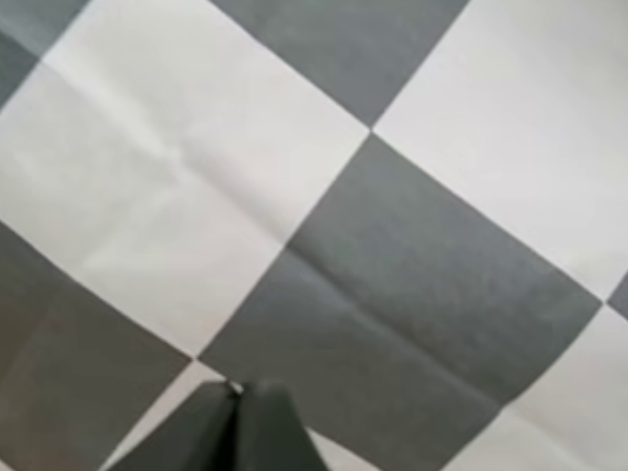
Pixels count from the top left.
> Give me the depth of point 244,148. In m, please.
Approximately 0.432 m.
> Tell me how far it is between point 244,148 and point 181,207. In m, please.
It comes to 0.045 m.
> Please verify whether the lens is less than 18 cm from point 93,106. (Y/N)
N.
